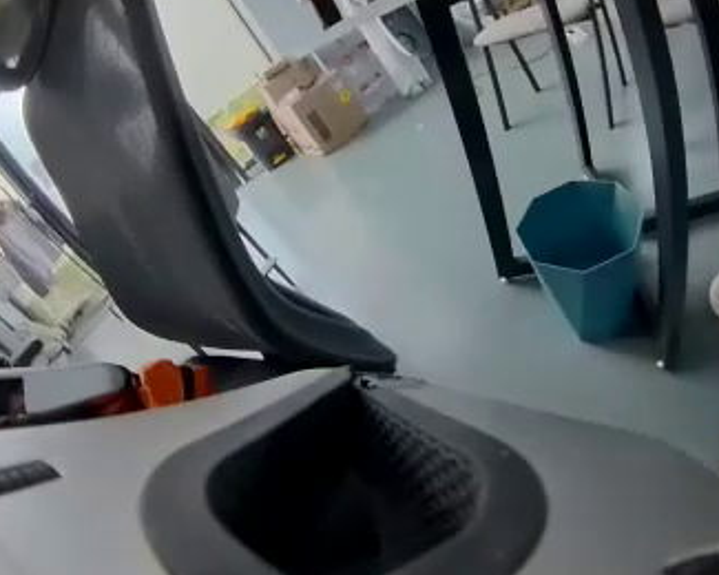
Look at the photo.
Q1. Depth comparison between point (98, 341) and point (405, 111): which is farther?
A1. That's point (98, 341).

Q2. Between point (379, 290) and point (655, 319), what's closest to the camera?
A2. Point (655, 319) sits closer.

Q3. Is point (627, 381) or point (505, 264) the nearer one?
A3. It's point (627, 381).

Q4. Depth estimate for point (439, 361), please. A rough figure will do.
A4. Close to 81 cm.

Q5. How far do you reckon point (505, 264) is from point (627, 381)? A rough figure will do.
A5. Around 36 cm, point to point.

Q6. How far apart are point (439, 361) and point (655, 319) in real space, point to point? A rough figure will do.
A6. 48 cm

